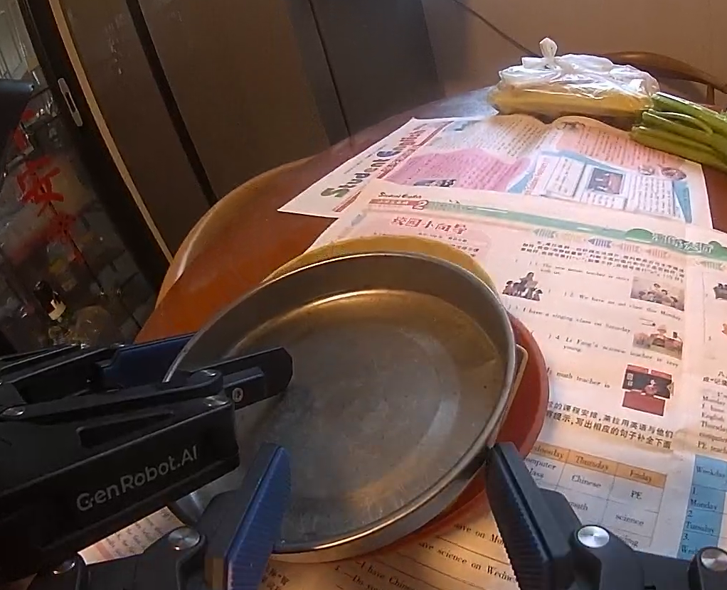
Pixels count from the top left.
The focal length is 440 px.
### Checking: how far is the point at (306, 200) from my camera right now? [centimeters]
43.1 centimeters

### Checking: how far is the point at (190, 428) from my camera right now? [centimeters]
9.2 centimeters

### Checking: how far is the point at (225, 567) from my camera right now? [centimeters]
6.6 centimeters

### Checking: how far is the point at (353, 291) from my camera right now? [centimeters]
20.1 centimeters

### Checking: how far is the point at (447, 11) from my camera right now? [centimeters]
114.5 centimeters

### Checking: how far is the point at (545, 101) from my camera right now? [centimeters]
44.5 centimeters

